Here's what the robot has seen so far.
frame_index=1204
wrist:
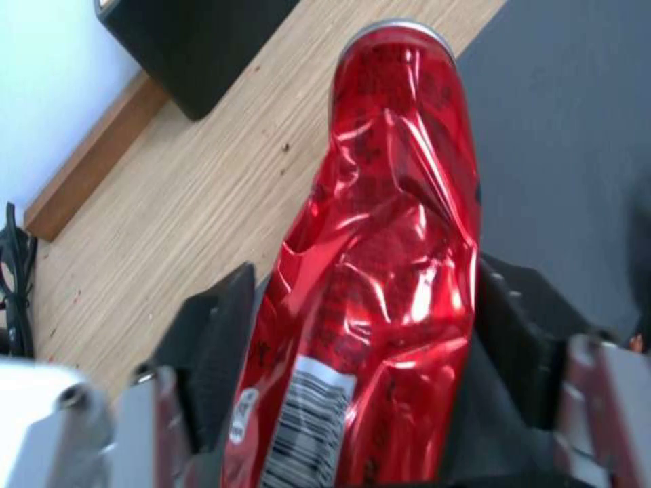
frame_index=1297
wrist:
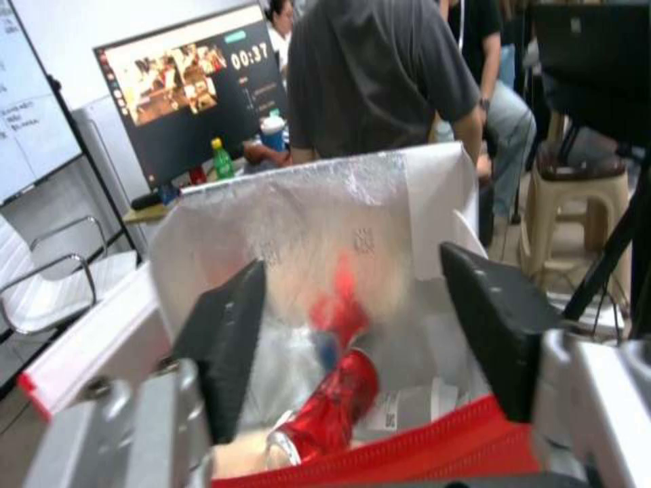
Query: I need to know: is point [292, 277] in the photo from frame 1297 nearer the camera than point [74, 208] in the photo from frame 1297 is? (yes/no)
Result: Yes
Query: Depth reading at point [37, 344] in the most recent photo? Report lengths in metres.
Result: 2.161 meters.
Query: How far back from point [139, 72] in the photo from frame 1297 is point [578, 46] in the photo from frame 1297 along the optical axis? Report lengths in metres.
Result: I'd say 0.228 meters.
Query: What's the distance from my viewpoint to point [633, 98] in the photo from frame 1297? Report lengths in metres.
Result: I'd say 1.105 meters.
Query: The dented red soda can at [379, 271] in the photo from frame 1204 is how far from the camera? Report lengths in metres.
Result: Maybe 0.112 meters.
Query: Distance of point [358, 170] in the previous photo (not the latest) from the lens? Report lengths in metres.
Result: It's roughly 0.127 meters from the lens.
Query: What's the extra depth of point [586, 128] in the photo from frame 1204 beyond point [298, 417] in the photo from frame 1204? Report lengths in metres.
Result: It's 0.041 meters farther away.
